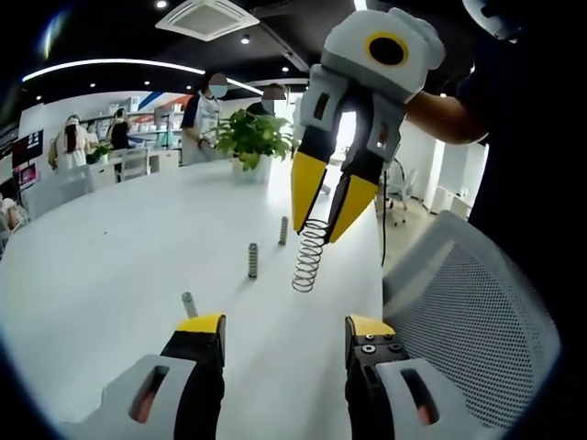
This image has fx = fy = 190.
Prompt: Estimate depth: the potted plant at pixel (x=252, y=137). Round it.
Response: 28 in

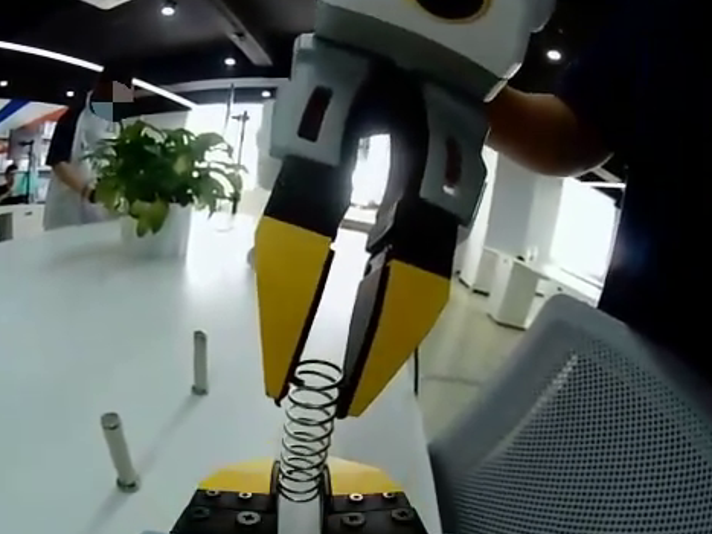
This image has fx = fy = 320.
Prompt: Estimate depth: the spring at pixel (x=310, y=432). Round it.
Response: 3 in

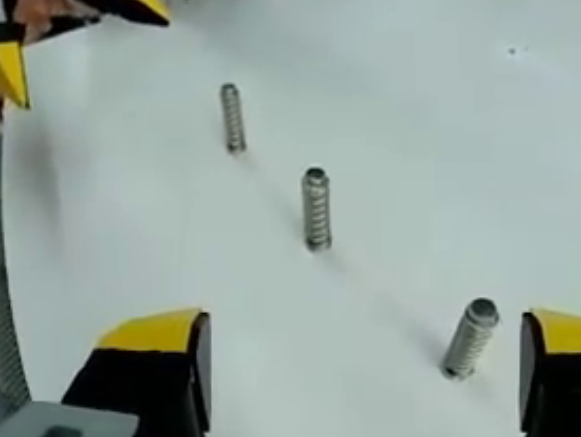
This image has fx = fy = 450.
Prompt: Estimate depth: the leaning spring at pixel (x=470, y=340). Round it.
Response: 7 in

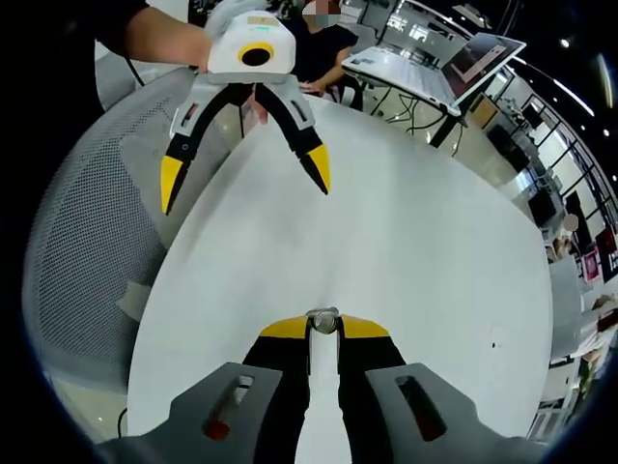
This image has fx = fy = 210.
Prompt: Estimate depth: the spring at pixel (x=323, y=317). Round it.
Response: 5 in

